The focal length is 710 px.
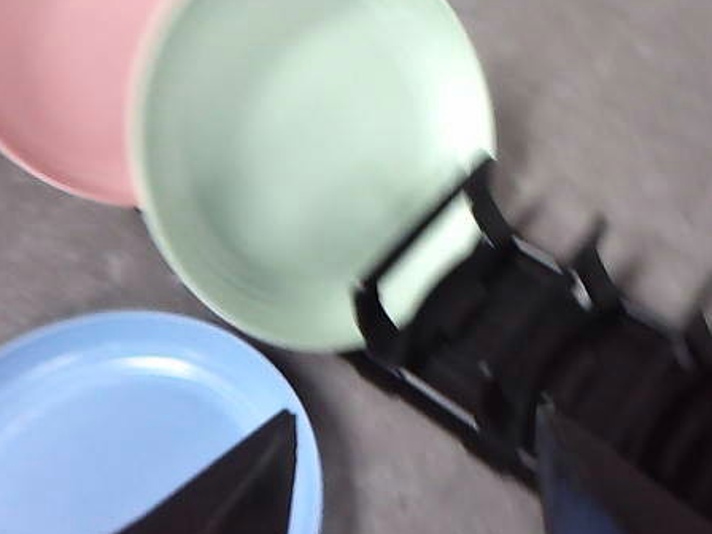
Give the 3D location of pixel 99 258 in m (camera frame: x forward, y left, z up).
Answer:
(0.423, 0.146, 0.005)

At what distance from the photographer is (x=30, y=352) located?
36.5cm

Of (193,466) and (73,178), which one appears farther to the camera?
(73,178)

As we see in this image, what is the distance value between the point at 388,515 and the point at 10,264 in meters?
0.26

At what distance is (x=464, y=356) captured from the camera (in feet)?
1.21

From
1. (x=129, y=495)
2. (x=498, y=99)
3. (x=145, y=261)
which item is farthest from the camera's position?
(x=498, y=99)

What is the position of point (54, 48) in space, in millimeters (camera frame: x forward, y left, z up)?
(393, 158, 116)

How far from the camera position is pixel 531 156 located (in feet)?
1.46

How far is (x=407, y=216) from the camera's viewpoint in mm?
389

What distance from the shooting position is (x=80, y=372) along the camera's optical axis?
1.228 feet

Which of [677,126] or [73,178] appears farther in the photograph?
[677,126]

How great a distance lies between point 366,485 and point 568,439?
0.837 feet

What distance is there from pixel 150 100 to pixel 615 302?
0.24 metres

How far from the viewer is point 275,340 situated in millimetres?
326

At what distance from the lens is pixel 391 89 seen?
38.1 cm

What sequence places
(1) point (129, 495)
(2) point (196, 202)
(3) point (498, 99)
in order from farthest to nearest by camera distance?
1. (3) point (498, 99)
2. (1) point (129, 495)
3. (2) point (196, 202)

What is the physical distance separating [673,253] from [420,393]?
0.17m

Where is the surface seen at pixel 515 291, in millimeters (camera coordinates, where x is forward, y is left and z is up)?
(387, -88, -14)

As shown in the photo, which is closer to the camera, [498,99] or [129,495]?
[129,495]

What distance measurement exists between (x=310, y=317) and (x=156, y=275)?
11.4 cm

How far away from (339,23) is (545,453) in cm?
29.5

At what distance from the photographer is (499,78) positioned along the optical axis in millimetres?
483

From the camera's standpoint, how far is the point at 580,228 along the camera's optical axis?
41.5cm
